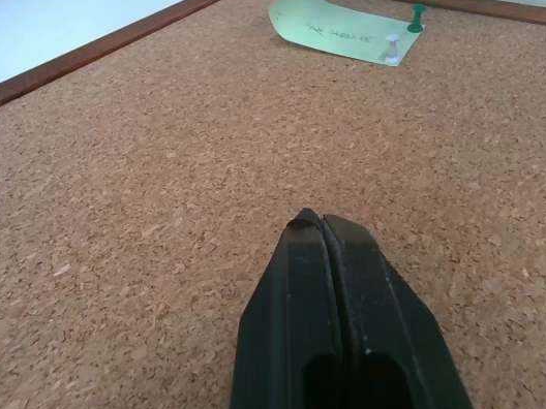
the spot at (163, 164) z-depth: 14.6 cm
farther from viewpoint the spot at (196, 121) vs the spot at (131, 194): the spot at (196, 121)
nearer the camera, the spot at (170, 144) or the spot at (4, 242): the spot at (4, 242)
the spot at (437, 242) depth estimate: 11.1 cm
distance camera to the spot at (214, 150): 14.9 cm
